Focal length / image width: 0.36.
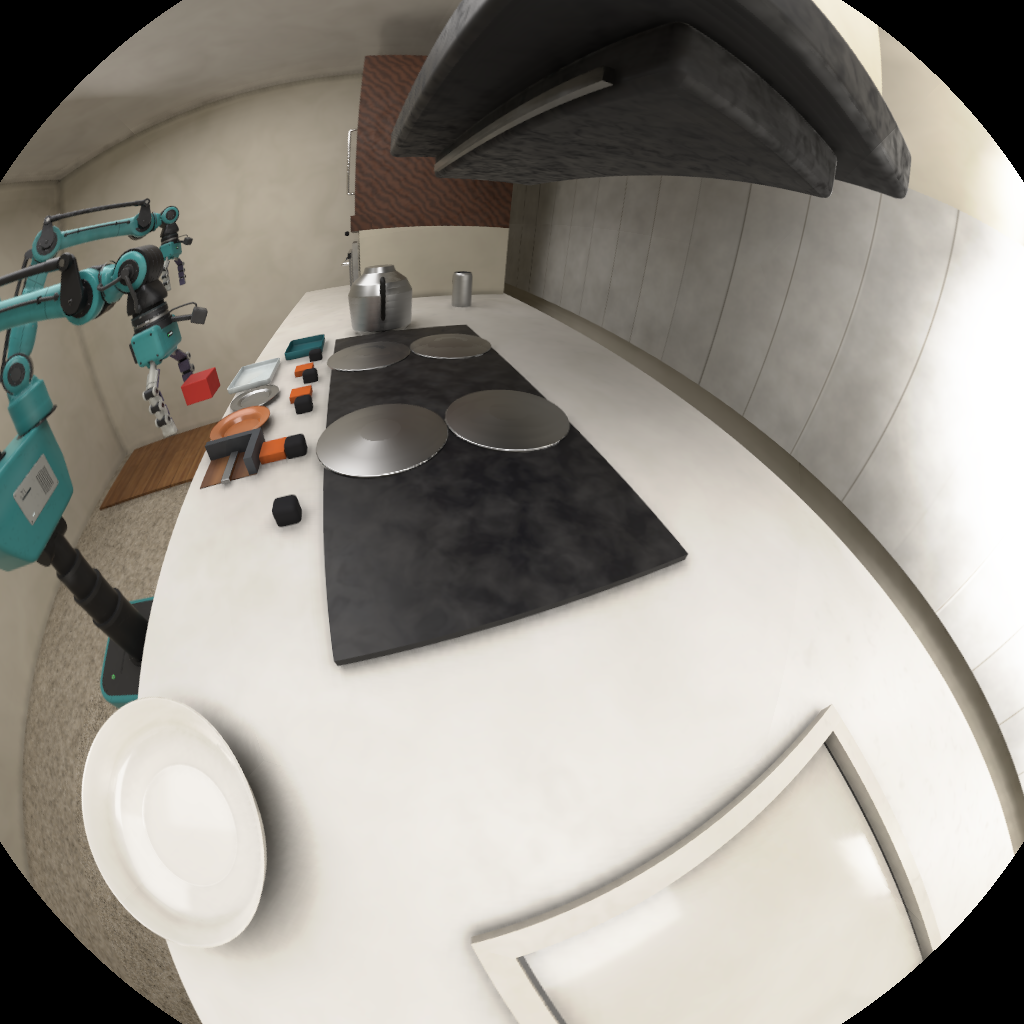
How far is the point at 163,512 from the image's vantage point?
1.58 m

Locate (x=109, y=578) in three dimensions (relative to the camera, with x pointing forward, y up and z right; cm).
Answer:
(116.8, -38.4, -232.5)

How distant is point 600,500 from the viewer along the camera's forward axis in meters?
0.51

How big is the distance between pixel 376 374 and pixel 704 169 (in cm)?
77.6

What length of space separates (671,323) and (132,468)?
12.211ft

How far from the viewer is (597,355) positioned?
104.1cm

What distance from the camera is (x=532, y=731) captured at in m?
0.29

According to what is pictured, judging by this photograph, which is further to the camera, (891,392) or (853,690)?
(891,392)

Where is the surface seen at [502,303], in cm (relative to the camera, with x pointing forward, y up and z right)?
(151.3, 96.5, -4.4)

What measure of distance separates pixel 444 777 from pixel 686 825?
22.6 centimetres

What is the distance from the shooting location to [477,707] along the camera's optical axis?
1.003ft

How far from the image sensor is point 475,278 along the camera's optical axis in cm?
159.4

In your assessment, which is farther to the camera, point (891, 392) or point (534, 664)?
point (891, 392)

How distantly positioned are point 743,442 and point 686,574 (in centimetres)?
83.7

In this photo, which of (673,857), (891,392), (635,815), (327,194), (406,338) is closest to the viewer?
(673,857)

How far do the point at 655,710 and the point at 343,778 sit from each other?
11.83 inches

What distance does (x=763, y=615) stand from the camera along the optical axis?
39.6 cm

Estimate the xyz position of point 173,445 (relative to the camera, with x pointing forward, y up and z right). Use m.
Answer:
(2.055, 0.542, -2.757)

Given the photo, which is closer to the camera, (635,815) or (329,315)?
(635,815)

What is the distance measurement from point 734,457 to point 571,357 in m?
0.55

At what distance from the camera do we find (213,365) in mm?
2021

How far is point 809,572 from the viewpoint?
456 mm

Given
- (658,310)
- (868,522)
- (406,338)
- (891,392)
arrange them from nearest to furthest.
(891,392), (868,522), (406,338), (658,310)
